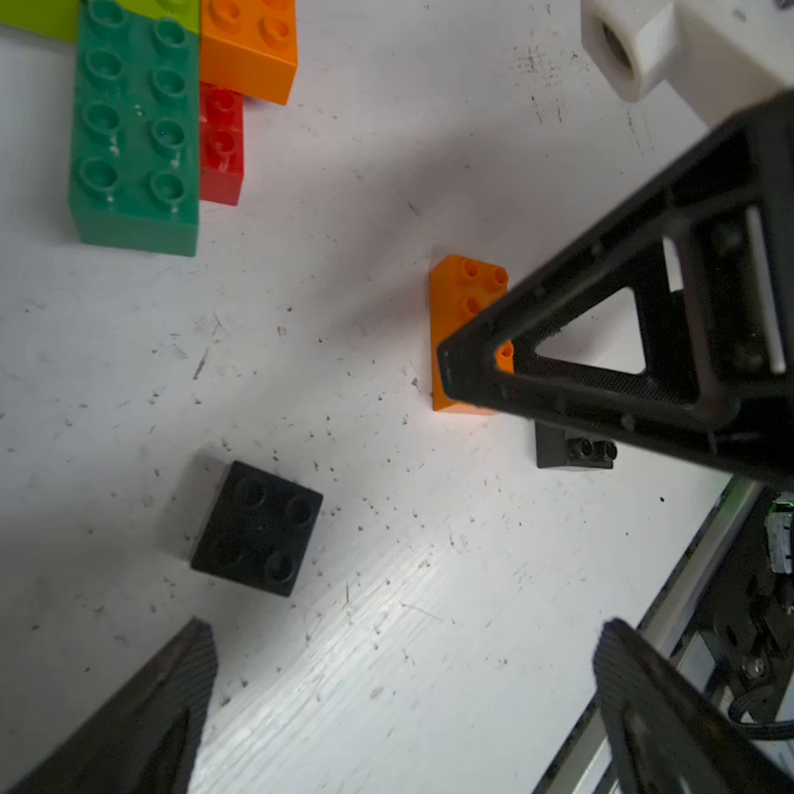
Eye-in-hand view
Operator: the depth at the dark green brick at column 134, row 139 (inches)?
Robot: around 5.1 in
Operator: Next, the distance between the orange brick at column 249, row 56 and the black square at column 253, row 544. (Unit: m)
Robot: around 0.153 m
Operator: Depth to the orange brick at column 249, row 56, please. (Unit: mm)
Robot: around 153 mm
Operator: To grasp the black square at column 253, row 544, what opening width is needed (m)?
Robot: around 0.031 m
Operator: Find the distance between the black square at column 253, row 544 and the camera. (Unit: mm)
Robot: around 137 mm
